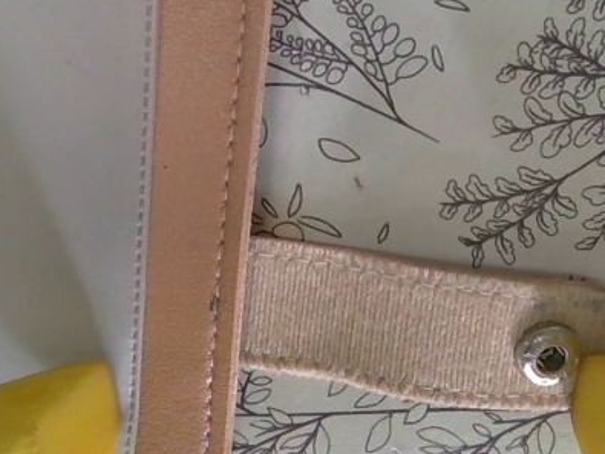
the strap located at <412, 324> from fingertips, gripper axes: Right by 0.01 m; up by 0.01 m; forward by 0.01 m
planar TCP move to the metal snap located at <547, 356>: Right by 0.03 m; up by 0.01 m
